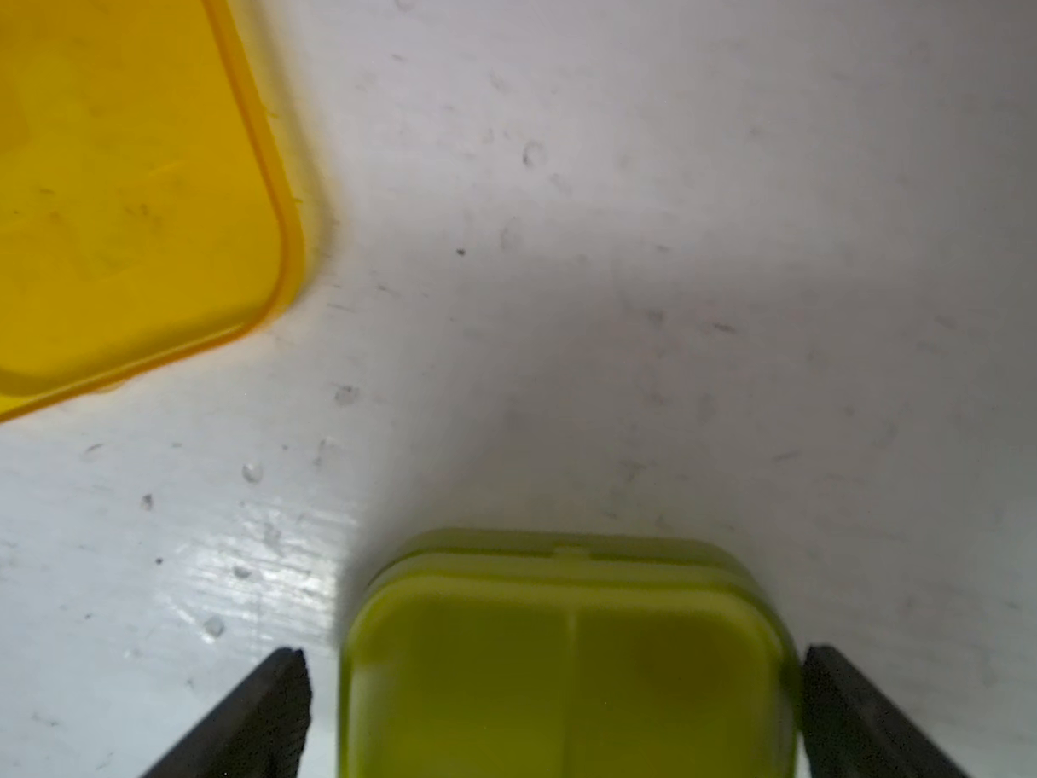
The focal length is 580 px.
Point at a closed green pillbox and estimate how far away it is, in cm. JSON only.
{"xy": [568, 714], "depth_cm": 8.5}
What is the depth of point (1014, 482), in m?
0.10
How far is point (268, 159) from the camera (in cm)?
9.2
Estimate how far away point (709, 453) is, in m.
0.10
